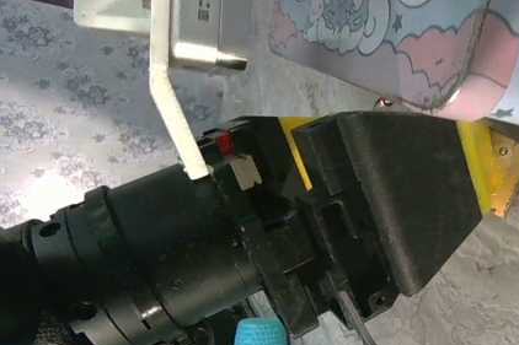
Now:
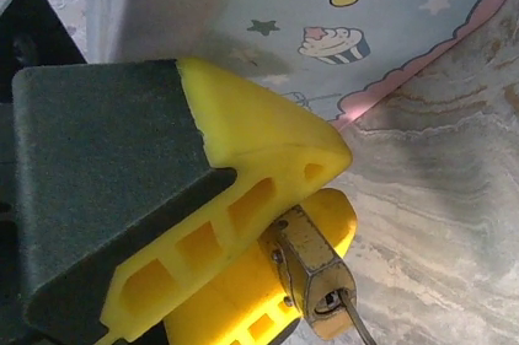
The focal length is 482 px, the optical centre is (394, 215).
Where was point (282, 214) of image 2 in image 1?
moved
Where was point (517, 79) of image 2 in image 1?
out of view
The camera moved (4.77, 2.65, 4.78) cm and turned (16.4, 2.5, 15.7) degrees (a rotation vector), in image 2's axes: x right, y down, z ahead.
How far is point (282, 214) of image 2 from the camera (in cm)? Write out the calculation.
In image 1: it moved, so can't triangulate
Estimated depth ~ 10.6 cm
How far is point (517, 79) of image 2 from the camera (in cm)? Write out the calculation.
In image 1: out of view, so can't triangulate
Estimated depth ~ 10.6 cm
